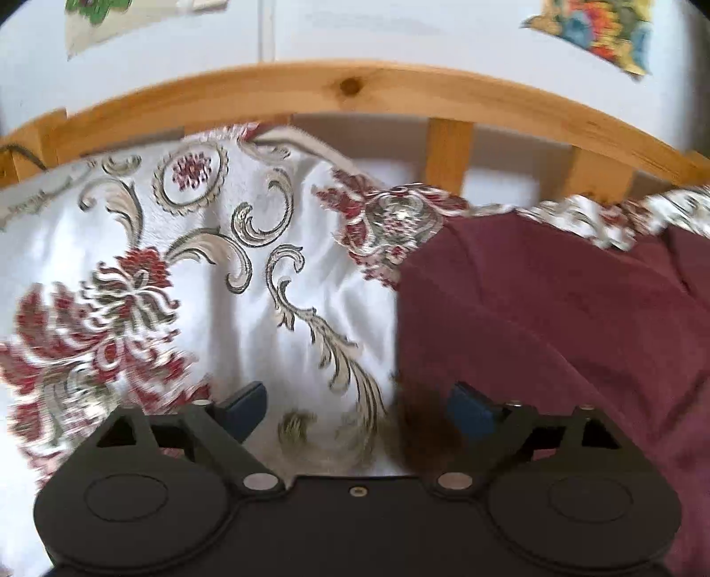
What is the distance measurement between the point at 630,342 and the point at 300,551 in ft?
0.891

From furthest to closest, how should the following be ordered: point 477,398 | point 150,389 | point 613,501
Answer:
point 150,389, point 477,398, point 613,501

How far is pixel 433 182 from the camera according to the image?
340 millimetres

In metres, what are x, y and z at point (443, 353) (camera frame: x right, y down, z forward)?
(0.054, 0.029, 0.205)

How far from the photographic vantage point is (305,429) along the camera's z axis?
19.0 cm

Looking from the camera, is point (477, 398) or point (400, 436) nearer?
point (477, 398)

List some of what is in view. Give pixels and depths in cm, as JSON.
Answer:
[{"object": "wooden bed rail", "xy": [355, 89], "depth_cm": 27.0}, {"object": "bedspread", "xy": [200, 275], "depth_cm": 21.7}, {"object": "garment", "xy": [555, 320], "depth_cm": 21.7}]

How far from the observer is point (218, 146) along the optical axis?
25.3 centimetres

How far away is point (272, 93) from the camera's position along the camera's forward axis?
267 mm

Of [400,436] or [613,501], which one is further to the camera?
[400,436]

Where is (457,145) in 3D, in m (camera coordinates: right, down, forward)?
(0.105, -0.171, 0.312)

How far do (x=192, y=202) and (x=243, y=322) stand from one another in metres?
0.104

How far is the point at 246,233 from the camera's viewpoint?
0.819ft

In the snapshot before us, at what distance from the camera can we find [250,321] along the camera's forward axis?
22.7 centimetres

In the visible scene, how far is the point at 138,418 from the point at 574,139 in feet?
1.468

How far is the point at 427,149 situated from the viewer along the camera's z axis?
32.4 cm

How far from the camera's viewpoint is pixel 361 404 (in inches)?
8.08

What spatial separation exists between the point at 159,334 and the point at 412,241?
0.731 feet
